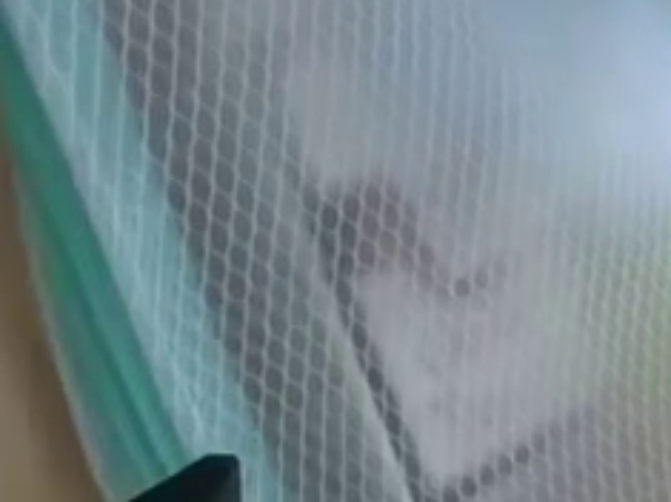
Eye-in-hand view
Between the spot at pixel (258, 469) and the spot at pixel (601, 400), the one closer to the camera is the spot at pixel (258, 469).
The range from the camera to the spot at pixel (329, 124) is 17.1 cm.
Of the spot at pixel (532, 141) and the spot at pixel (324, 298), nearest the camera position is the spot at pixel (324, 298).
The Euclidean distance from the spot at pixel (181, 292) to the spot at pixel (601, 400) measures 8.5 cm.
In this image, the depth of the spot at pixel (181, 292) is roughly 14.9 cm.
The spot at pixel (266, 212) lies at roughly 15.9 cm from the camera.
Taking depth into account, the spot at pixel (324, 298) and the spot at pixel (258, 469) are 3.1 cm apart.
